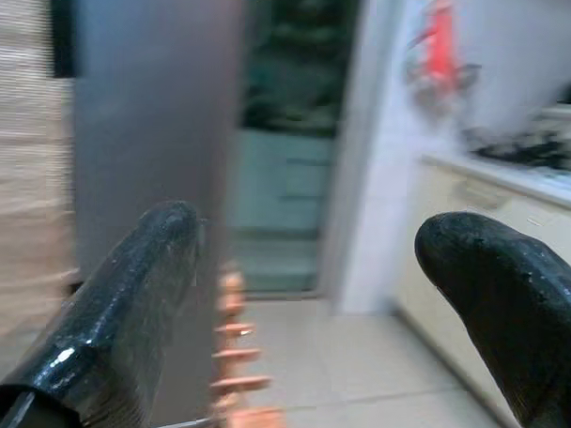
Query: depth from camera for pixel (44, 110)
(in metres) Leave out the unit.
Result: 0.205
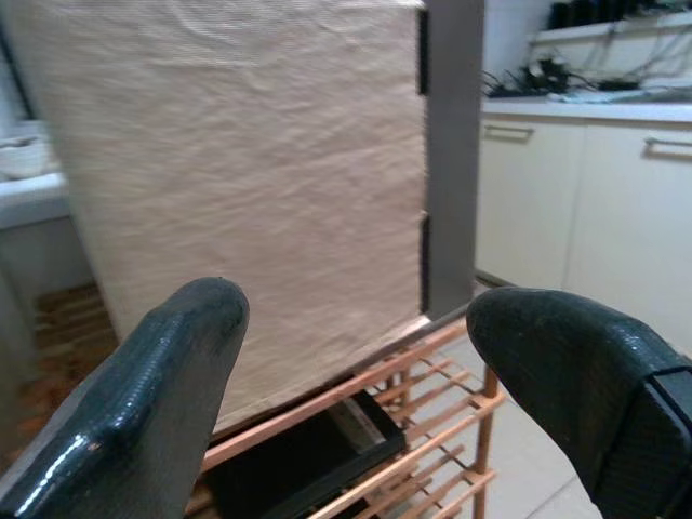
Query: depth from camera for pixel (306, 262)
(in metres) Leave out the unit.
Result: 0.387
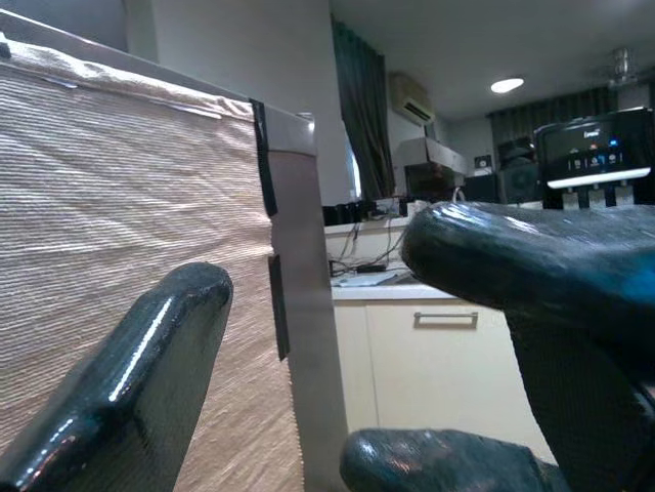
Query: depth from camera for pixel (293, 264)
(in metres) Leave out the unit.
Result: 0.323
